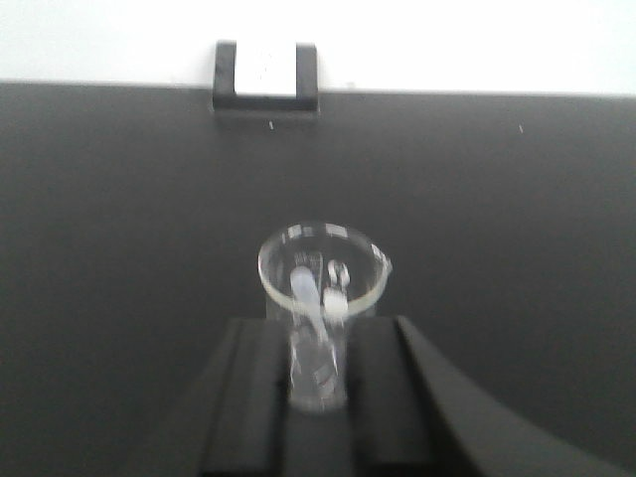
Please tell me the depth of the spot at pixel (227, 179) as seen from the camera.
About 54.9 cm.
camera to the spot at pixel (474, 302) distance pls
About 40.6 cm.
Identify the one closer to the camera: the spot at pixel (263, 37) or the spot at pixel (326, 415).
The spot at pixel (326, 415).
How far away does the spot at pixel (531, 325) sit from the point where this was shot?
About 38.8 cm.
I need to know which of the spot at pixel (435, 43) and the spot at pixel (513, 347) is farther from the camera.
The spot at pixel (435, 43).
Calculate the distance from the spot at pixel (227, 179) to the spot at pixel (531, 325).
About 33.8 cm.
